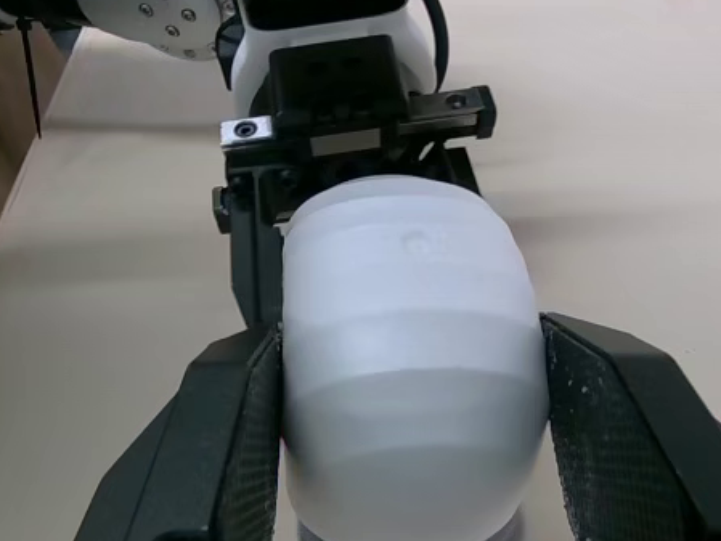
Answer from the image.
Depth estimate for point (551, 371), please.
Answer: 94 millimeters
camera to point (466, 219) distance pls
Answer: 106 millimeters
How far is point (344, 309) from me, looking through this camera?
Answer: 91 millimeters
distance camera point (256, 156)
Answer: 174 millimeters
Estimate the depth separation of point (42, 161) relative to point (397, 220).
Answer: 219 millimeters
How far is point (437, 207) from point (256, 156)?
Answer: 82 millimeters
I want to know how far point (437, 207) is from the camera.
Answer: 106 millimeters
